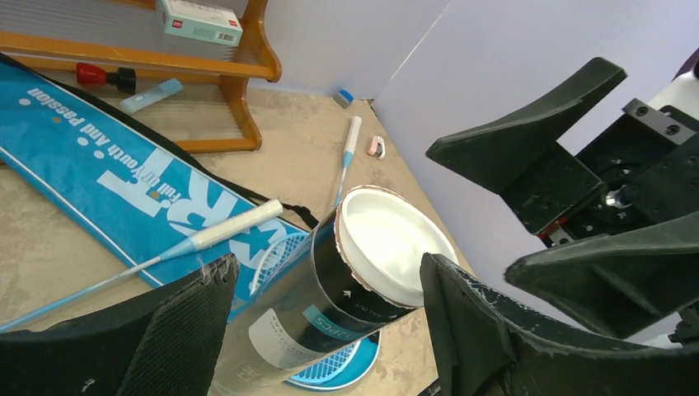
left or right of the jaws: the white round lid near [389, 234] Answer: right
